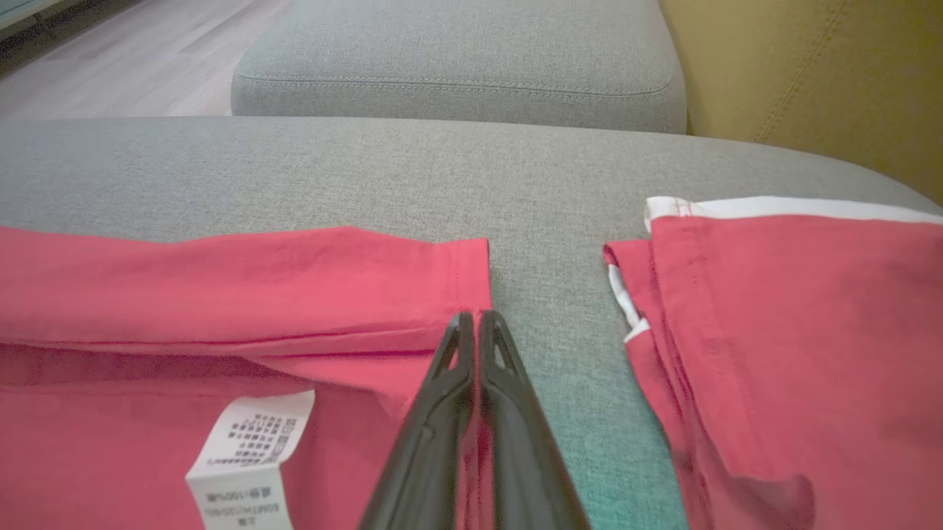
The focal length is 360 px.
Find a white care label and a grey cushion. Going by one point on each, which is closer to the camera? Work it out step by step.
White care label: pixel (243, 456), depth ≈ 9.6 cm
Grey cushion: pixel (456, 58), depth ≈ 37.5 cm
Comparison: 9.6 < 37.5
Closer: white care label
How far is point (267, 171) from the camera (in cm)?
21.8
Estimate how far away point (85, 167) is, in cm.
23.1
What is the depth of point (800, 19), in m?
0.28
